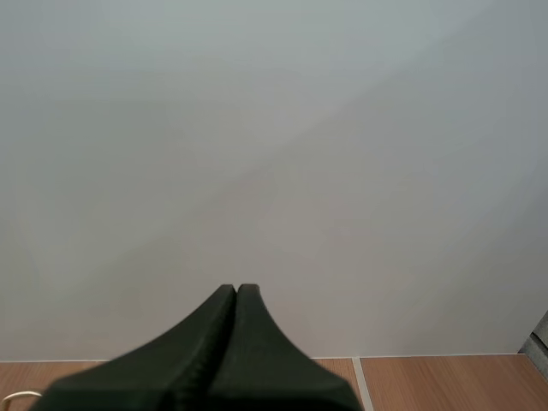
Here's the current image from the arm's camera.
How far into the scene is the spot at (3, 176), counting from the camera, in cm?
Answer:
approximately 32.6 centimetres
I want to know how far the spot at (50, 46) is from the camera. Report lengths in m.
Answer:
approximately 0.265 metres
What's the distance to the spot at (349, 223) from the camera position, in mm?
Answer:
approximately 371 millimetres
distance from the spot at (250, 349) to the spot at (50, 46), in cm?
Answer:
approximately 30.9 centimetres
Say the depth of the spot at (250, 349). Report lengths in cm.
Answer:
approximately 6.8 centimetres
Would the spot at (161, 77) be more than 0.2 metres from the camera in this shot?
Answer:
yes
